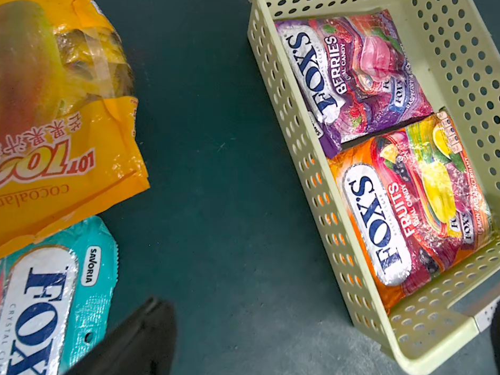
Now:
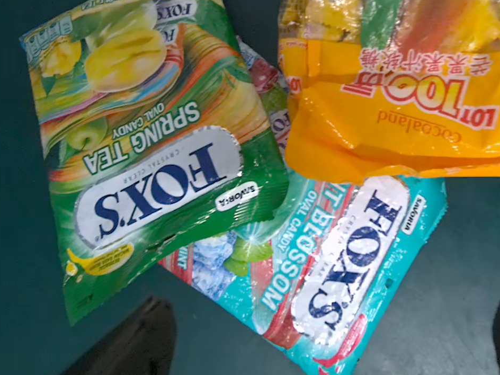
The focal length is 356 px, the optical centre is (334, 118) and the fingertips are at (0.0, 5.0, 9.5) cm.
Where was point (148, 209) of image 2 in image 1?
out of view
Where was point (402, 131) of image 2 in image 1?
[14, 207]
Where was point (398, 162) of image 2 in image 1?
[13, 237]
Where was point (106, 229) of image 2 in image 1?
out of view
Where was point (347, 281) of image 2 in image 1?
[31, 365]
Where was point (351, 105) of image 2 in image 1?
out of view
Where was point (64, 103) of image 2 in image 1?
out of view
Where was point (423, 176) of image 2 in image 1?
[54, 233]
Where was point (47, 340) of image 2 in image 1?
out of view
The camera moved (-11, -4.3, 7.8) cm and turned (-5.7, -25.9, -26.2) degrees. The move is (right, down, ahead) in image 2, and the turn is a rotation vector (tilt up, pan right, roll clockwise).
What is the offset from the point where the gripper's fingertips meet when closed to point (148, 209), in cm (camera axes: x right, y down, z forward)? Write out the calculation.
Match in image 1: out of view, so can't triangulate
Depth: about 18.5 cm
Right of the camera: about -9.7 cm
Down from the camera: about 4.4 cm
Offset = (right, down, depth) - fingertips = (-9.7, 4.4, 18.5) - (0.0, 5.0, 9.5) = (-9.7, -0.6, 9.0) cm
Between the fingers? no
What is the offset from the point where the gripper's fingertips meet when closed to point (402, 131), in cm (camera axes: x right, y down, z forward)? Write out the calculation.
Match in image 1: (14, 207)
Lens distortion: small
With the camera's turn undone = (14, 207) rotated by (5.7, 25.9, 26.2) degrees = (231, 71)
Shift in x = 231 - 402 = -171 px
Pixels from centre = 231 - 334 = -103 px
Depth = (focal length * move right - pixels from centre * move ahead) / shift = (356 * (-11) - (-103) * 7.8) / (-171) = (-3916 - (-803.4)) / (-171) = -3112.6 / (-171) = 18.2 cm
Right of the camera = (x - centre x) * depth / focal length = (402 - 334) * 18.2 / 356 = 3.5 cm
Down from the camera = (y - centre y) * depth / focal length = (131 - 118) * 18.2 / 356 = 0.7 cm
Offset = (right, down, depth) - fingertips = (3.5, 0.7, 18.2) - (0.0, 5.0, 9.5) = (3.5, -4.3, 8.7) cm
Between the fingers? no
